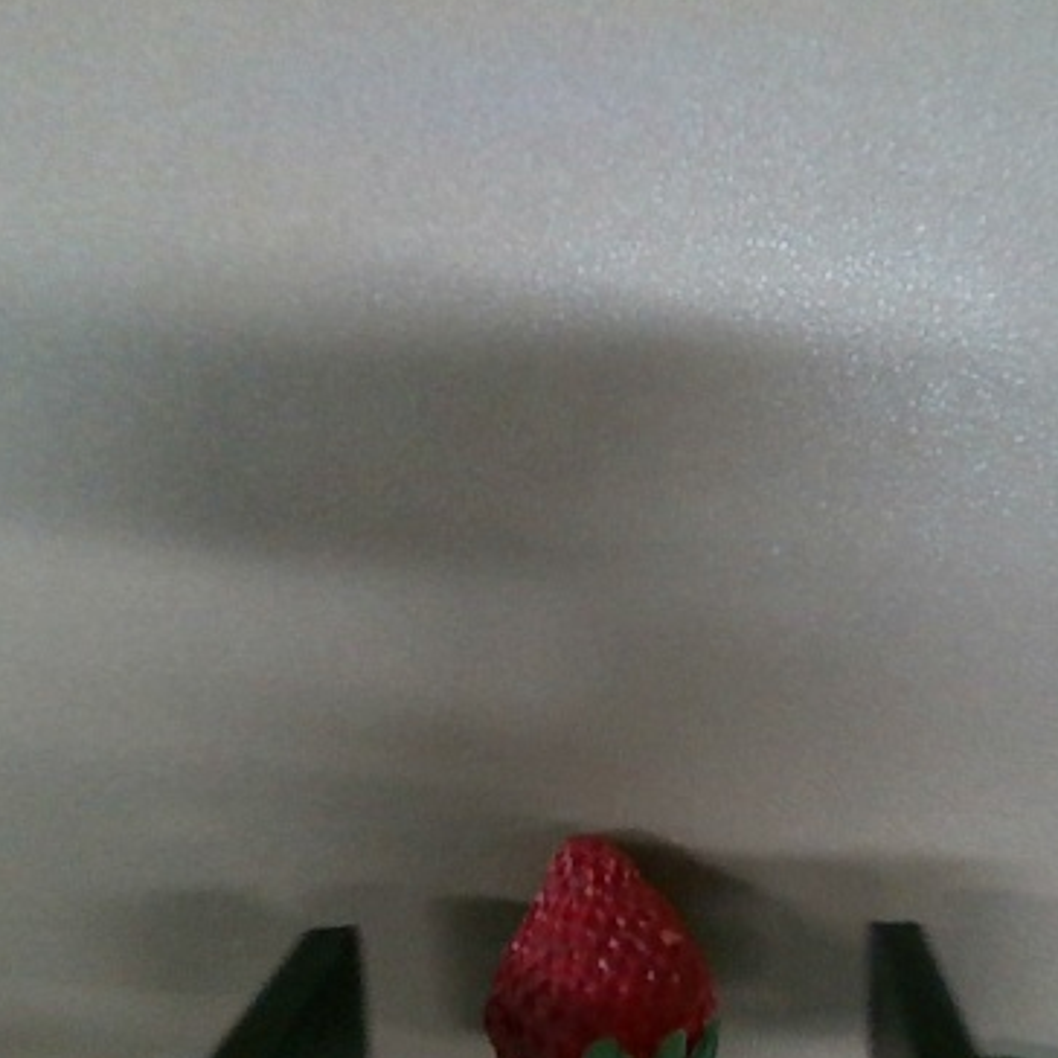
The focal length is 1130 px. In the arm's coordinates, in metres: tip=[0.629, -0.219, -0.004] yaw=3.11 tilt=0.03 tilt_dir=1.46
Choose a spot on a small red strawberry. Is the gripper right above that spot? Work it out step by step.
Small red strawberry: pixel (606, 1001)
Where the gripper would land: (619, 1001)
Error right in the picture ≈ 0.000 m
Error up in the picture ≈ 0.011 m
Picture right, in the arm's axes = (cos(yaw), sin(yaw)) = (cos(3.11), sin(3.11)) = (-1.000, 0.032)
Picture up, in the arm's axes = (-sin(yaw), cos(yaw)) = (-0.032, -1.000)
Move = error right × picture right + error up × picture up = 0.000 × (-1.000, 0.032) + 0.011 × (-0.032, -1.000) = (0.000, -0.011) m
New position = tip + move = (0.629, -0.219) + (0.000, -0.011) = (0.629, -0.230) m
Distance to move = √(0.000² + (-0.011)²) = 0.011 m
Lined up (within 0.02 m)? 0.011 < 0.02, so yes
